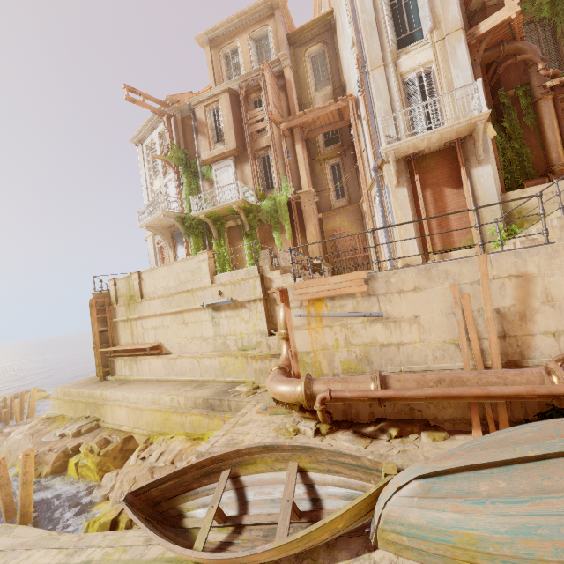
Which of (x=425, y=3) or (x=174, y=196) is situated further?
(x=174, y=196)

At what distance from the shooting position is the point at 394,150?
10.3m

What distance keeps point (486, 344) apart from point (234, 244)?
15.3m

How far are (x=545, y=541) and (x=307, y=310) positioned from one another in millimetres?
4762

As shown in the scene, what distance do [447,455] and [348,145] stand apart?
17508mm

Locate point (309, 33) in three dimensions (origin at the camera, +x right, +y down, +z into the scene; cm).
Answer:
(181, -1619, 1834)

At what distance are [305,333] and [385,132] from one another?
9478mm

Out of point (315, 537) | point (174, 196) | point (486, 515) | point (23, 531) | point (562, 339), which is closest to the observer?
point (486, 515)

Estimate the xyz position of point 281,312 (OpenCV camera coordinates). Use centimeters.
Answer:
(-1, 91, 845)

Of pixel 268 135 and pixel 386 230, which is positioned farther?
pixel 268 135

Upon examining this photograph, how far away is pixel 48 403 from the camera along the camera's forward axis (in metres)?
26.4

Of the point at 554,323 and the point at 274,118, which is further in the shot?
the point at 274,118

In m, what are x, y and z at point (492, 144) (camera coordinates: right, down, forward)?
(7.85, -5.15, 10.53)

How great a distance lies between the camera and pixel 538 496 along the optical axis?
305cm

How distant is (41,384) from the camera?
39906mm

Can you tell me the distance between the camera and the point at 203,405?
33.0 feet

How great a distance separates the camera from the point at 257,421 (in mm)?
7410

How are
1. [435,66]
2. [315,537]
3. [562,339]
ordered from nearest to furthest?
[315,537], [562,339], [435,66]

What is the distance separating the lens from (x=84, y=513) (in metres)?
9.71

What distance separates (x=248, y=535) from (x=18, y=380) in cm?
6211

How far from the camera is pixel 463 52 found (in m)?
10.3

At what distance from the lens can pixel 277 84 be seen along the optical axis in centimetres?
1736

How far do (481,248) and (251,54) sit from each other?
19.5 meters
